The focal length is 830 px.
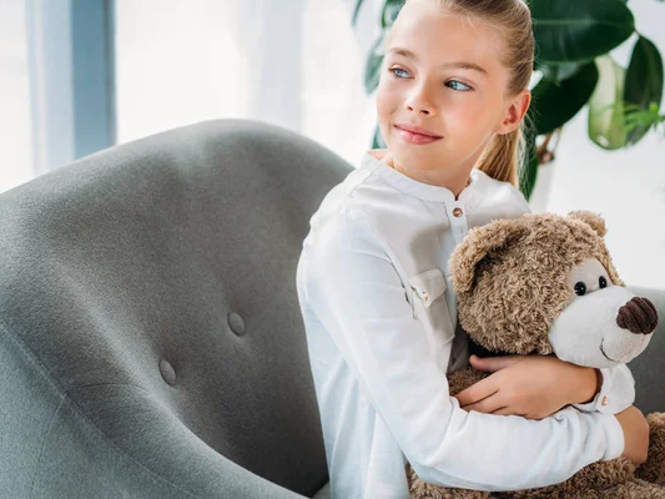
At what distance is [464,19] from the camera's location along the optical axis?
938mm

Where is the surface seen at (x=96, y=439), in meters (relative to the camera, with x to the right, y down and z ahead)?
(-0.23, 0.19, 0.81)

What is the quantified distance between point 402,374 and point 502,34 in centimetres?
41

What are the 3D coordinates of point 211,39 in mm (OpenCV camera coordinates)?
(-332, -577, 2275)

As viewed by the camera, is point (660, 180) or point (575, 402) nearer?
point (575, 402)

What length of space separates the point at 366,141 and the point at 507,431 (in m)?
1.90

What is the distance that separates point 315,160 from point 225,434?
1.70ft

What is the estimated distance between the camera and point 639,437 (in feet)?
3.30

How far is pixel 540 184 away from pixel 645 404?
3.33ft

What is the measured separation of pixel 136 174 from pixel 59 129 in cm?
86

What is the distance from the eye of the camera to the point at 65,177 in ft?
3.35

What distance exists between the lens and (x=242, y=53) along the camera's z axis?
2373mm

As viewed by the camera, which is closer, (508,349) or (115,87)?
(508,349)

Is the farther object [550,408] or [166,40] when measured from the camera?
[166,40]

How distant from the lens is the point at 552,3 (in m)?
1.69

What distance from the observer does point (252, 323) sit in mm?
1192

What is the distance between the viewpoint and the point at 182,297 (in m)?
1.08

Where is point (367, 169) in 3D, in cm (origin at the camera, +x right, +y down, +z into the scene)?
(4, -10, 102)

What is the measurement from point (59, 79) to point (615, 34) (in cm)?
119

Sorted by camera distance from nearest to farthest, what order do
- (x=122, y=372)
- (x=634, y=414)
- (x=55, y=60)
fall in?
1. (x=122, y=372)
2. (x=634, y=414)
3. (x=55, y=60)

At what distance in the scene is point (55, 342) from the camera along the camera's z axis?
2.71ft

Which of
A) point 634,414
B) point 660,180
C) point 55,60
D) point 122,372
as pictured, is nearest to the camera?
point 122,372

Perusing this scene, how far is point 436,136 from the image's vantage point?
959 millimetres
